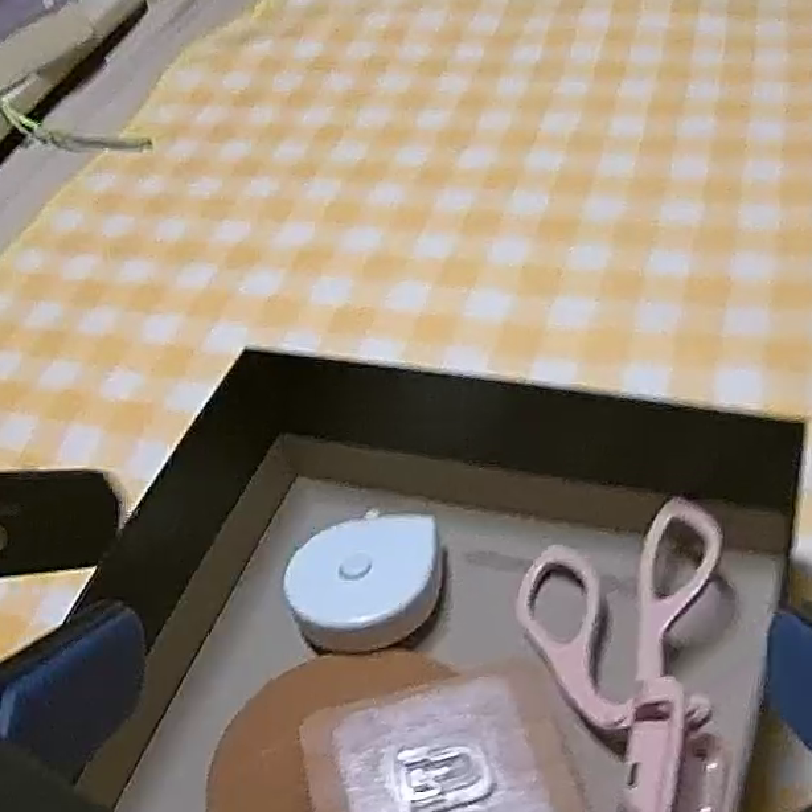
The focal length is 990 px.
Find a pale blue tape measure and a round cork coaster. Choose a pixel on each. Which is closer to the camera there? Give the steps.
Pale blue tape measure: pixel (366, 585), depth ≈ 32.4 cm
Round cork coaster: pixel (265, 754), depth ≈ 29.2 cm
Depths: 29.2 < 32.4
Closer to the camera: round cork coaster
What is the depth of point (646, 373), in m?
0.404
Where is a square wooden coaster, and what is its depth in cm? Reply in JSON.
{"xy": [450, 774], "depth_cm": 26.4}
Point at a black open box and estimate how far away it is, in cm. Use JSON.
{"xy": [509, 400], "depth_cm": 32.0}
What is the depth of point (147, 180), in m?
0.574
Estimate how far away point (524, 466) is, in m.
0.339
